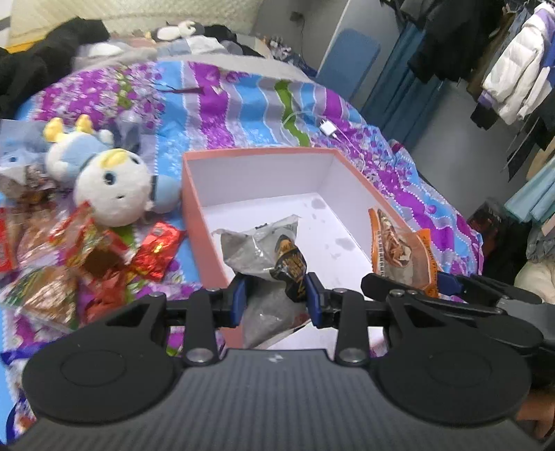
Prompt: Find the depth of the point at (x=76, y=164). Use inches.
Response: Roughly 12.1 inches

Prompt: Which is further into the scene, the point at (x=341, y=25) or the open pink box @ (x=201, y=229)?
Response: The point at (x=341, y=25)

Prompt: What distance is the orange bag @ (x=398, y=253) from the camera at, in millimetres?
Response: Roughly 182 millimetres

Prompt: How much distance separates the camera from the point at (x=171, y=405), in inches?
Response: Roughly 1.6 inches

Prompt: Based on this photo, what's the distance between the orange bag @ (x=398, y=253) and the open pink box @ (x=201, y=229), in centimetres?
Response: Roughly 21.5 centimetres

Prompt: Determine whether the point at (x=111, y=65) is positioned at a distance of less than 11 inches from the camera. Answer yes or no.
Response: No

